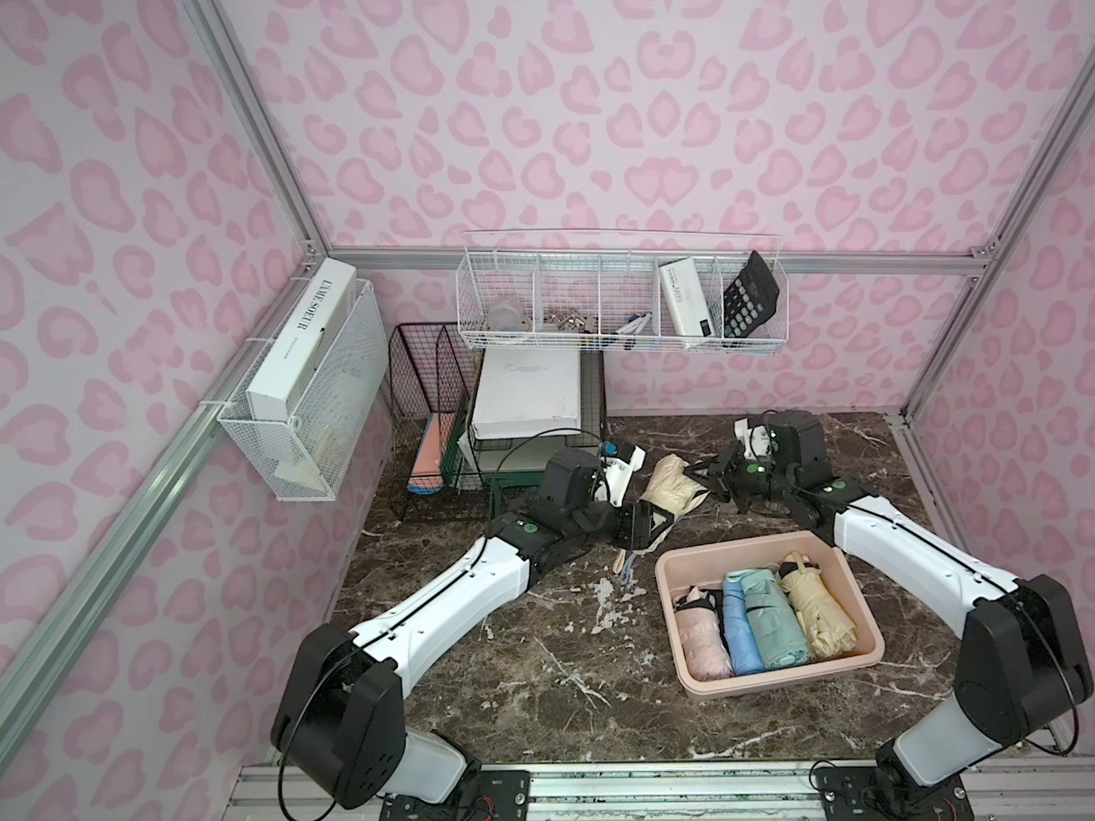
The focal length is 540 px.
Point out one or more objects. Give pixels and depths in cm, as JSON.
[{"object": "mint green folded umbrella", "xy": [779, 639], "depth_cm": 76.8}, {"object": "blue folded umbrella", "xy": [746, 659], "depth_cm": 79.3}, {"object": "pink plastic storage box", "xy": [755, 610], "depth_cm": 82.4}, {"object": "pink folded umbrella", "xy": [707, 646], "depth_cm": 81.6}, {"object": "black wire file rack", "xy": [450, 453], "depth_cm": 107.6}, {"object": "green document tray", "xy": [505, 462], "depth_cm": 69.6}]
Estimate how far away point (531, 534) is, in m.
0.605
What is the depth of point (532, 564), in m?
0.585
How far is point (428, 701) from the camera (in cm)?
84.5
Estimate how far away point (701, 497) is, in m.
0.797
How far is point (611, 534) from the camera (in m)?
0.712
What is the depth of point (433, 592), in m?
0.504
